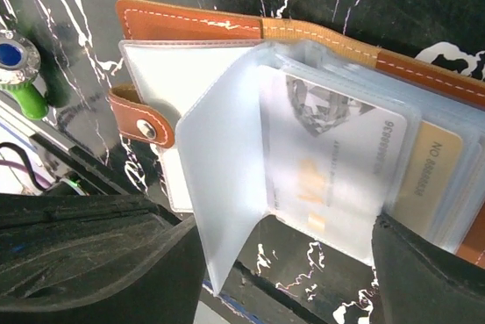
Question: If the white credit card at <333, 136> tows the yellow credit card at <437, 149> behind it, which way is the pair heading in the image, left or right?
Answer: left

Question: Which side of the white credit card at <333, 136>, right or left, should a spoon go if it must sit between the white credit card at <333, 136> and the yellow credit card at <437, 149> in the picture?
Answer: right

